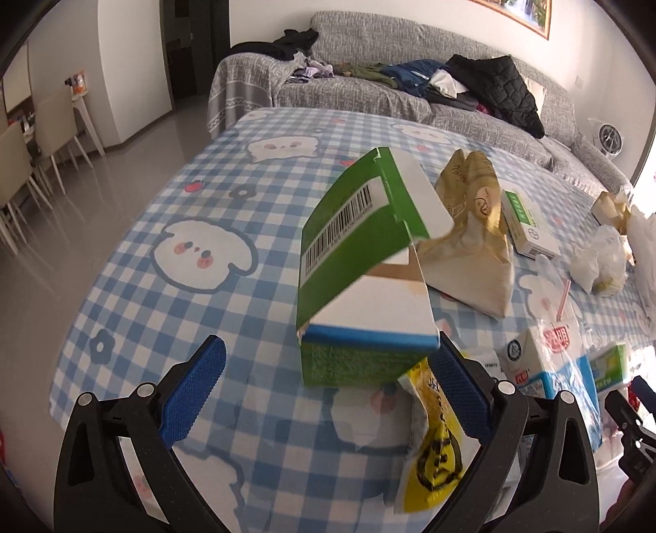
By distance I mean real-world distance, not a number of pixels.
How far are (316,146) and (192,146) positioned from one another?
179.3 cm

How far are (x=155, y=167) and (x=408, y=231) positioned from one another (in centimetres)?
199.6

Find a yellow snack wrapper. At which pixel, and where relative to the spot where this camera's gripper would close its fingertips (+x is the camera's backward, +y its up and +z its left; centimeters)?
(434, 442), offset (3.3, -5.4, -5.6)

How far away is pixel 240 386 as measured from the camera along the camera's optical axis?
0.433ft

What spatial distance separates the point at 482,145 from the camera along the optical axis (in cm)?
41.1

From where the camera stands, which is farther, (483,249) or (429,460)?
(483,249)

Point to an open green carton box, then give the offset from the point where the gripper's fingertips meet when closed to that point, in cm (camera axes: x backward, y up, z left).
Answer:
[361, 262], offset (7.5, 3.6, -0.8)

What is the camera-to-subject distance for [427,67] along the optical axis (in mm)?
865

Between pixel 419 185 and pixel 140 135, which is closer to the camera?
pixel 419 185

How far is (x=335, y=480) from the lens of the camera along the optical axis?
0.331 ft

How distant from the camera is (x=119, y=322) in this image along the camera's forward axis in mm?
148

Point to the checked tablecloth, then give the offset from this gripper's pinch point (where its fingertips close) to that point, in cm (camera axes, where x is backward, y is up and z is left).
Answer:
(135, 311), offset (-2.5, 0.2, 14.9)

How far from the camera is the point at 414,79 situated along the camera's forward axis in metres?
0.851

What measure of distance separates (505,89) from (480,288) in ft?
4.335

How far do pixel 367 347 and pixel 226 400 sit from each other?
10.0 cm

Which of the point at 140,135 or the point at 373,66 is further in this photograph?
the point at 140,135

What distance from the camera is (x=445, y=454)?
0.091 meters

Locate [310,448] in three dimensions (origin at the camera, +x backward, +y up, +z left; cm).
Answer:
(-11.2, -9.8, 0.8)

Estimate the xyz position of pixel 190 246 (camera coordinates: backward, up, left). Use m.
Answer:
(-0.199, 0.020, 0.119)

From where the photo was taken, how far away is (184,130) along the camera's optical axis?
1.819m
